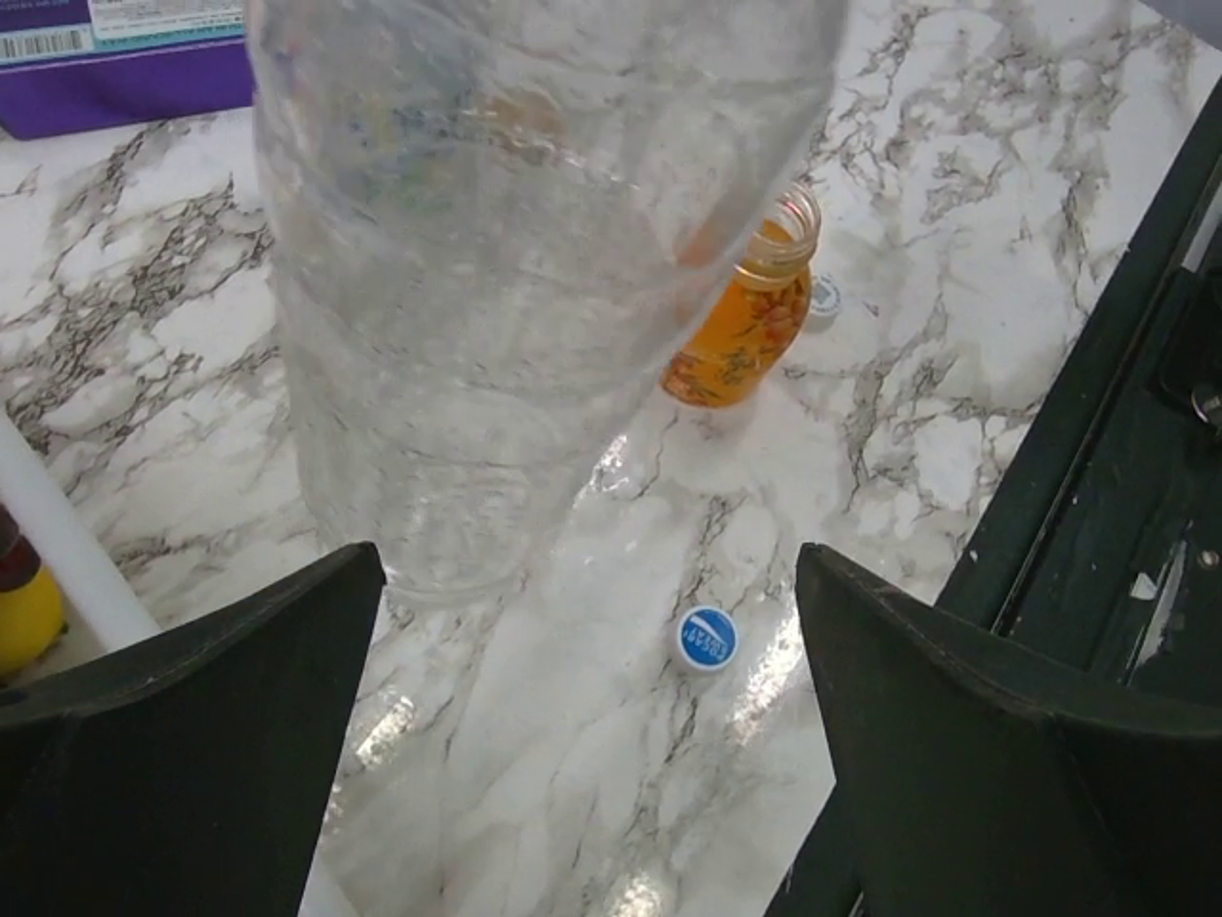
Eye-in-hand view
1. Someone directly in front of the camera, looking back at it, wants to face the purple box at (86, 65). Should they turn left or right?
Right.
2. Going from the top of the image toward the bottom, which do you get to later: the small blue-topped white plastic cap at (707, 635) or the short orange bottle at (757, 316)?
The small blue-topped white plastic cap.
